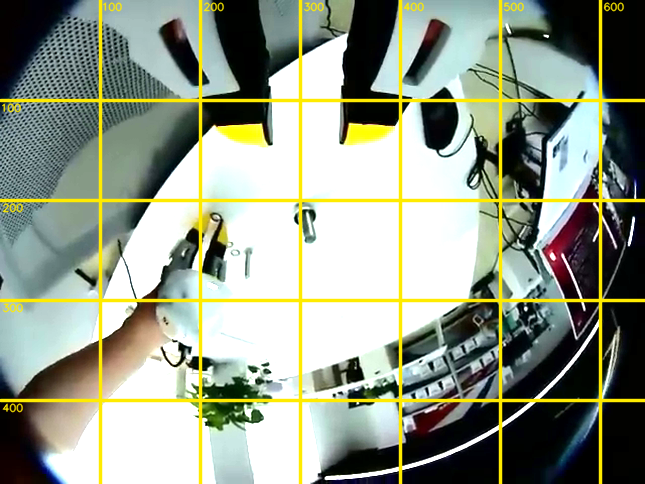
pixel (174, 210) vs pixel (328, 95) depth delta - 71 mm
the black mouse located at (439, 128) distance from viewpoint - 242 mm
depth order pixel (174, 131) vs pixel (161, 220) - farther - pixel (161, 220)
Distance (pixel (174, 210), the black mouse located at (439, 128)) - 431 mm
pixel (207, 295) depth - 182 mm
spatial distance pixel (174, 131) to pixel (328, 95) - 210 mm
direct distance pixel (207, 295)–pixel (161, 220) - 212 mm
